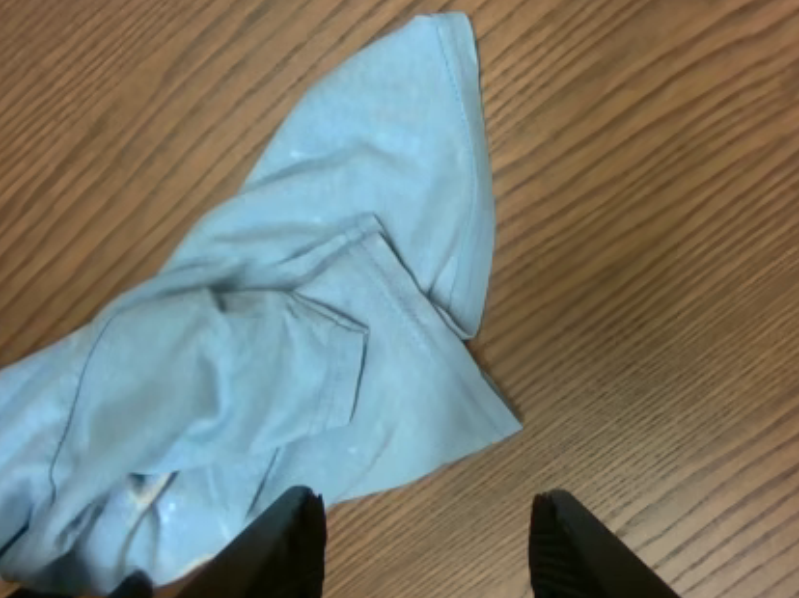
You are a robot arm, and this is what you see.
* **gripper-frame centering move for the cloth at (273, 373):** left 6 cm, then down 6 cm
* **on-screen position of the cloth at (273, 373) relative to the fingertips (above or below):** above
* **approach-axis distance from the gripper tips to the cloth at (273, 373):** 14 cm
